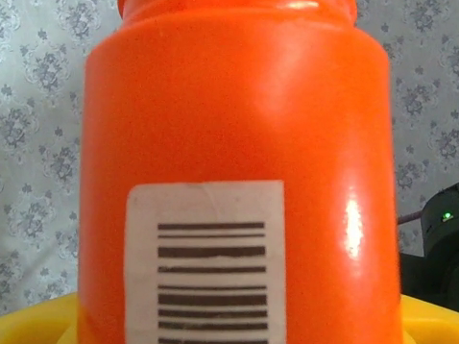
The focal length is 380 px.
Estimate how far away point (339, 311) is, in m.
0.05
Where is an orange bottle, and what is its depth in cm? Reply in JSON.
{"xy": [236, 122], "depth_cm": 5.3}
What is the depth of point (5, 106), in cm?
46.6
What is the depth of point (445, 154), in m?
0.60
